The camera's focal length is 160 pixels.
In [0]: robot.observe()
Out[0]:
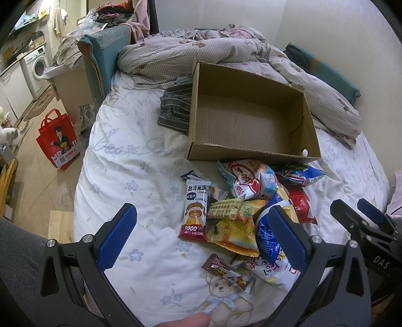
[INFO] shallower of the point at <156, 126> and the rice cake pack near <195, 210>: The rice cake pack near <195, 210>
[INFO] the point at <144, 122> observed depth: 361mm
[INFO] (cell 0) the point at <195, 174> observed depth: 288mm
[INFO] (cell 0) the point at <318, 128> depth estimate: 465mm
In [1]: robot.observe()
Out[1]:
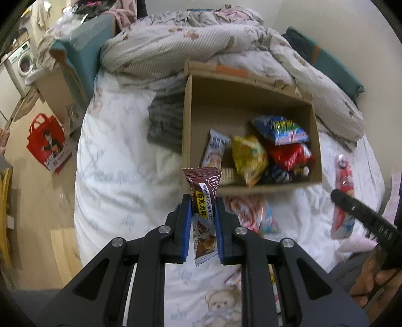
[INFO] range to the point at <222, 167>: 309mm
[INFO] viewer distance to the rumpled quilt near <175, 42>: 337mm
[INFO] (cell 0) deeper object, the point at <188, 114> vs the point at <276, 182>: The point at <188, 114>
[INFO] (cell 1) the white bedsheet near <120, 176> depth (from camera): 279mm
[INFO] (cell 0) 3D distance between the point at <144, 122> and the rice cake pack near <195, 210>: 254mm
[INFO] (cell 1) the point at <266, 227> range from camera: 221mm
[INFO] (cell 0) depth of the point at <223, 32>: 1064mm
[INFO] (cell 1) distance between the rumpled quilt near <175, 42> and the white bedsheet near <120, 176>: 378mm
